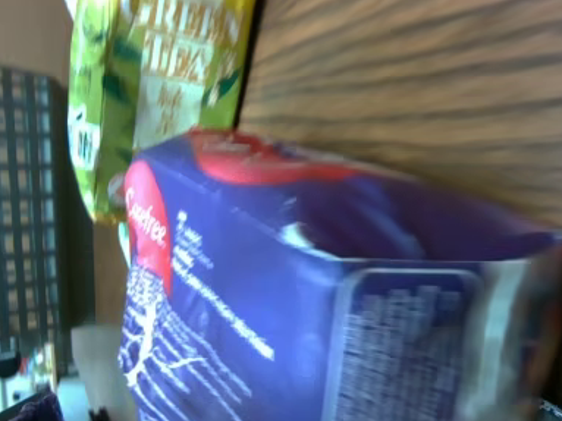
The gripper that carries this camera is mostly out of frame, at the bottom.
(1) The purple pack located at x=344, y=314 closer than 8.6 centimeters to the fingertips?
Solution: yes
